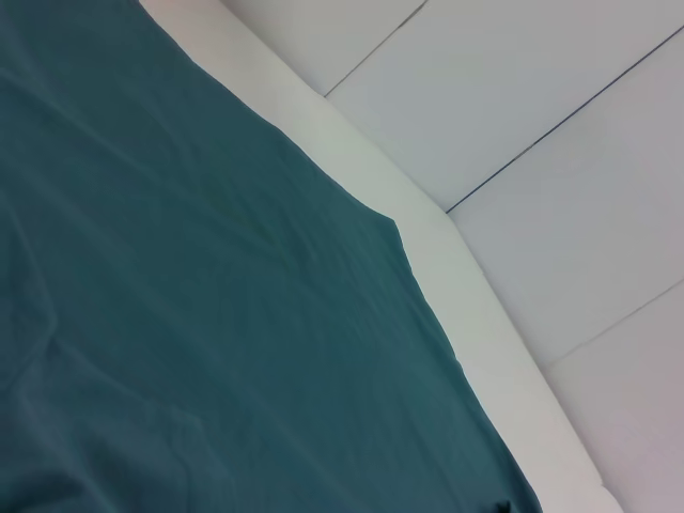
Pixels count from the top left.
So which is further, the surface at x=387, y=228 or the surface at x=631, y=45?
The surface at x=631, y=45.
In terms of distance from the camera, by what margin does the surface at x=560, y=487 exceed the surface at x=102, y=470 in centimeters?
46.5 centimetres.
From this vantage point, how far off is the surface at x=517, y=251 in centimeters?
113.6 centimetres.
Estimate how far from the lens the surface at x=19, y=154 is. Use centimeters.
31.0 centimetres.
